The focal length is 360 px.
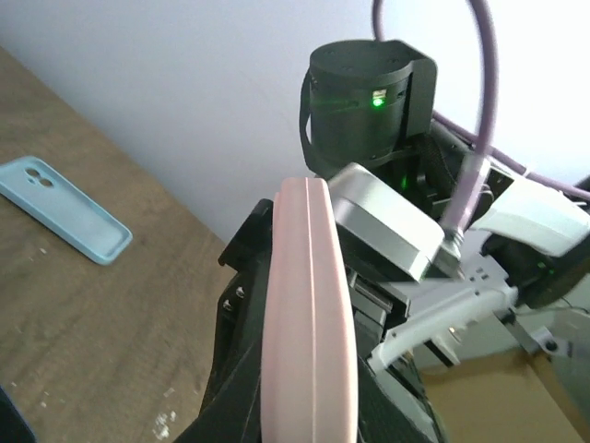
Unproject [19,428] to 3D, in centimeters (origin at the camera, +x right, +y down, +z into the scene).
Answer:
(-20.0, 14.6, 25.7)

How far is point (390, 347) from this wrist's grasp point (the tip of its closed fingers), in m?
0.377

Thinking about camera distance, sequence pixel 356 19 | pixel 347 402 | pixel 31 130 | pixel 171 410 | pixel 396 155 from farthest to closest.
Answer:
pixel 356 19 → pixel 31 130 → pixel 171 410 → pixel 396 155 → pixel 347 402

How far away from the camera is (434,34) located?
23.20 inches

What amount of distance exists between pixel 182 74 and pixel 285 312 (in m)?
0.651

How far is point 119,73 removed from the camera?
624 mm

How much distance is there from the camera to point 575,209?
359 millimetres

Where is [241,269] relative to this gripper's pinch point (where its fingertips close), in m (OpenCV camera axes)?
(-0.033, -0.009, 0.111)

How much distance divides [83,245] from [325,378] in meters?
0.426

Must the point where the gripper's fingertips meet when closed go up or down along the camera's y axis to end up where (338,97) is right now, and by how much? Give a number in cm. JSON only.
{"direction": "up", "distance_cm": 10.2}

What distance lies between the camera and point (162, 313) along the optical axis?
1.468 feet

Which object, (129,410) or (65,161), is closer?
(129,410)

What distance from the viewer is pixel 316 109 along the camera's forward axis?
0.678 feet

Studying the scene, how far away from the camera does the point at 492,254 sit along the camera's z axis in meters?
0.442

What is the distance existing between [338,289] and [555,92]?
74.5 cm

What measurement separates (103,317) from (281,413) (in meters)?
0.382

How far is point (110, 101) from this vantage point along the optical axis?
2.102 ft

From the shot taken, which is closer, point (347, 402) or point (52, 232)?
point (347, 402)

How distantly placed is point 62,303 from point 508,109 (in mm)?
728

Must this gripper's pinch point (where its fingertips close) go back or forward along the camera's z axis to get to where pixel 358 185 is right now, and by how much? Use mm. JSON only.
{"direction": "forward", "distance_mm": 36}

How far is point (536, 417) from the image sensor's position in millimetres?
2726

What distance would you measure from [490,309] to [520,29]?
0.470m

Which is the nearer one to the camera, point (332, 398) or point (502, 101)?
point (332, 398)

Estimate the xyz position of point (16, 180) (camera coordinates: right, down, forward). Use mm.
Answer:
(-319, -50, 402)

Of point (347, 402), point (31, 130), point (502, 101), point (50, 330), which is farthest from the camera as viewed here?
point (502, 101)

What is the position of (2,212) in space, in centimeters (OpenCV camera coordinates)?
(-30.5, -1.2, 36.7)

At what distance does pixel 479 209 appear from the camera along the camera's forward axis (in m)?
0.257
